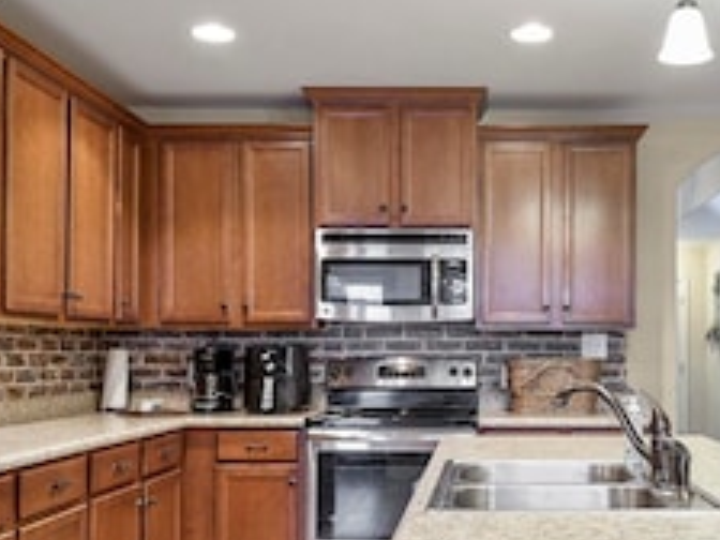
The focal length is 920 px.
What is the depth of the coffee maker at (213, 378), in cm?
448.8
